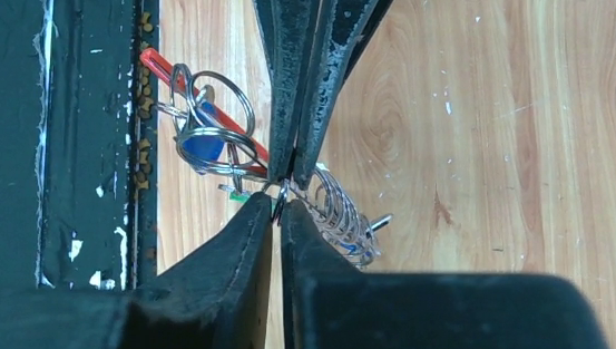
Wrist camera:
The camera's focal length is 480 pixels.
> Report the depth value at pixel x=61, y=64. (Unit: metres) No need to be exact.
About 0.35 meters.
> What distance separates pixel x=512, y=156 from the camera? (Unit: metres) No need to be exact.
Pixel x=512, y=156 sits about 0.34 meters away.
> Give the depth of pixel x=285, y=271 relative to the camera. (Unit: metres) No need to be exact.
It's about 0.09 meters away.
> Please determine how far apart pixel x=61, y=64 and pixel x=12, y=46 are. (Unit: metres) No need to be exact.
Roughly 0.04 meters in a straight line.
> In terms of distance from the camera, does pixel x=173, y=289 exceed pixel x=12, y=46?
nope
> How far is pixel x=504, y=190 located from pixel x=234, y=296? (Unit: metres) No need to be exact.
Straight line: 0.31 meters.
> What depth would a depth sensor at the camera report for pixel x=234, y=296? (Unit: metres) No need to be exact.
Around 0.08 meters.
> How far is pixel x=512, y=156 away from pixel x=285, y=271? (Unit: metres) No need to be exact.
It comes to 0.30 meters.
